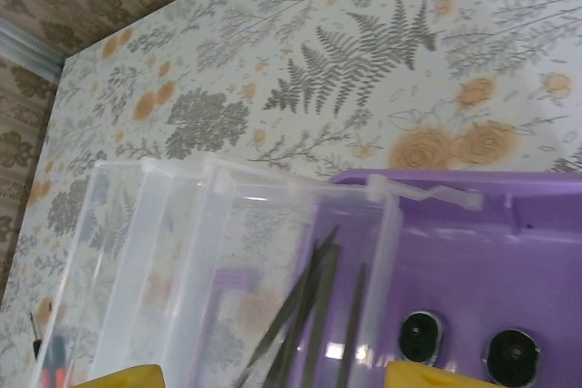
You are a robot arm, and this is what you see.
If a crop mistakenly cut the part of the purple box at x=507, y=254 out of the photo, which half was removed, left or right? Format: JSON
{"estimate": "right"}
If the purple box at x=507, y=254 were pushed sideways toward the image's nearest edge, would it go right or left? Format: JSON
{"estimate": "right"}
